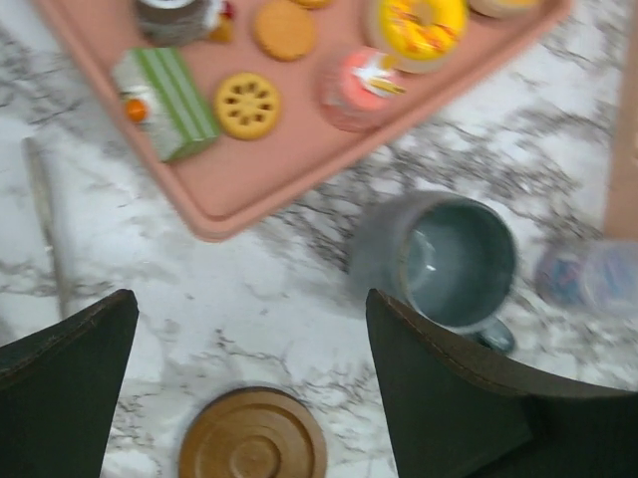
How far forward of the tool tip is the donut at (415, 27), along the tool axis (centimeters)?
21.3 cm
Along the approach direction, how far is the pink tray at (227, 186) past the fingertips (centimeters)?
13.9 cm
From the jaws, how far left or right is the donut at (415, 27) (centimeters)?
Right 10.5 cm
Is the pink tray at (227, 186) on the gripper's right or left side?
Left
